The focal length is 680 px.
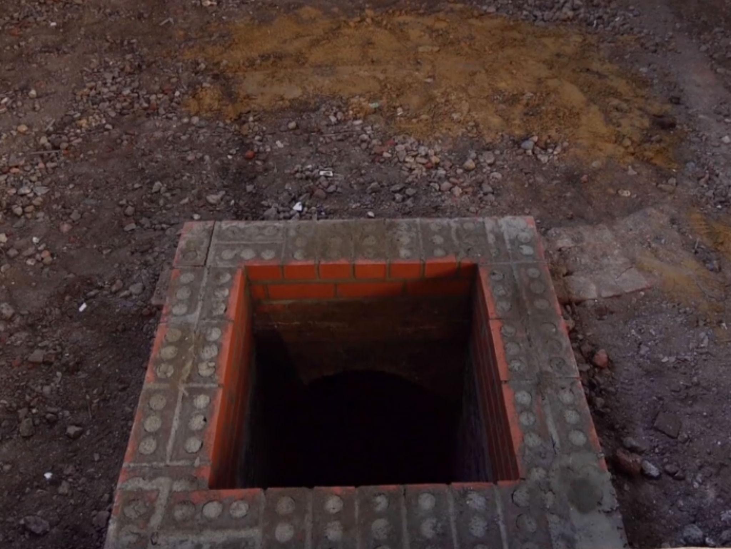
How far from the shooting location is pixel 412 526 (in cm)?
182

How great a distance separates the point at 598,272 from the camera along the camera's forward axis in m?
3.75

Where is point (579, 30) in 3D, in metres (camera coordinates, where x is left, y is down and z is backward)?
(-1.76, -2.00, -5.57)

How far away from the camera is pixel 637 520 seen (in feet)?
9.14

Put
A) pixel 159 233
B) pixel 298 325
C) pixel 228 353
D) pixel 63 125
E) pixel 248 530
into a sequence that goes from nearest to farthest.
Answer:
pixel 248 530 < pixel 228 353 < pixel 298 325 < pixel 159 233 < pixel 63 125

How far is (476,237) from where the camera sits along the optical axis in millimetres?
2529

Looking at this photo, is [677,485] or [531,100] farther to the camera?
[531,100]

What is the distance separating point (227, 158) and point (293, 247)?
2.19 metres

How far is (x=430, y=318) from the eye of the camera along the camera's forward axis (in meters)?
2.71

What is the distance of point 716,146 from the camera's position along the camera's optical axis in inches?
176

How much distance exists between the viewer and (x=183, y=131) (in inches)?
184

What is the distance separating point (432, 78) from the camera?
5035 millimetres

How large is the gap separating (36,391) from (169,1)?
398 centimetres

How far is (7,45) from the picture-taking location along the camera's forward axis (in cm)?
544

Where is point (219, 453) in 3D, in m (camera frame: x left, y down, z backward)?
(0.45, 0.55, -2.07)

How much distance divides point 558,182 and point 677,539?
7.39 ft

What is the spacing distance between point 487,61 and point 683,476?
11.2 ft

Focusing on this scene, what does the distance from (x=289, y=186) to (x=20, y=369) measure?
6.04 feet

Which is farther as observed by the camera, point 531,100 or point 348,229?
point 531,100

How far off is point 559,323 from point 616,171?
2412 mm

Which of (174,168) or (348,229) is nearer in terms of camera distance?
(348,229)

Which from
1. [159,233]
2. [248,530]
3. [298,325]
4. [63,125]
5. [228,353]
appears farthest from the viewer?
[63,125]

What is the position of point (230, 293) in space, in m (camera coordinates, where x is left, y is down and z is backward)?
(0.47, 0.07, -2.36)
